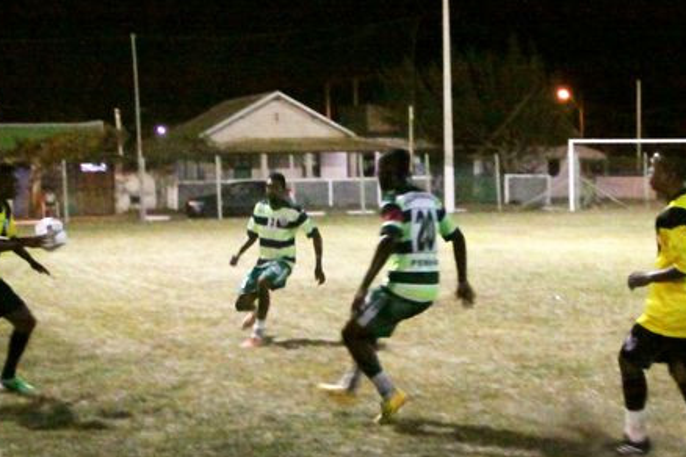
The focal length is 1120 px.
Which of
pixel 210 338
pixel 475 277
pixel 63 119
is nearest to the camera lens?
pixel 210 338

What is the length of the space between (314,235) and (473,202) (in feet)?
129

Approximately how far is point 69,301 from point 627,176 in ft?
154

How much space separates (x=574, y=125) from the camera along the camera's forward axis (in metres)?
64.1

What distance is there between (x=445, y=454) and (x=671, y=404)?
6.98ft

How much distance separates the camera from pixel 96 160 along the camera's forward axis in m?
45.4

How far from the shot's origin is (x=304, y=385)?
9.01 m

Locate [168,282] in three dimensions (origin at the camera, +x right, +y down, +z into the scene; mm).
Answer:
(-2769, 857, 17710)

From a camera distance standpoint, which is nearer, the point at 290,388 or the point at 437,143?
the point at 290,388

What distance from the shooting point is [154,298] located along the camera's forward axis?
15601 millimetres

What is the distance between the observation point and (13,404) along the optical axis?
8.55 meters

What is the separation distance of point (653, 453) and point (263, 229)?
220 inches

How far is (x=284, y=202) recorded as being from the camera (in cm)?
1130

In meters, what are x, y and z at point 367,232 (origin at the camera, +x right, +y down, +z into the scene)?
(0.68, 0.11, 31.50)

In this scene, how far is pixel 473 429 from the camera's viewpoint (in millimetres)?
7443

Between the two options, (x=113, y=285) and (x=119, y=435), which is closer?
(x=119, y=435)

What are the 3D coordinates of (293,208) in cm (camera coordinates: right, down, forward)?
(-50, -20, 1137)

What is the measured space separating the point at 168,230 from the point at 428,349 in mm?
24023

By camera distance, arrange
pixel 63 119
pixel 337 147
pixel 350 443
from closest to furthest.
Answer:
pixel 350 443 < pixel 337 147 < pixel 63 119

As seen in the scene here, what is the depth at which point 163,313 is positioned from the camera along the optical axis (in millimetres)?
13821

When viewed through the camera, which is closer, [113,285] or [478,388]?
[478,388]

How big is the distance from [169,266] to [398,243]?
1377 centimetres

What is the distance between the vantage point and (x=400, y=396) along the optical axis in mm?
7629
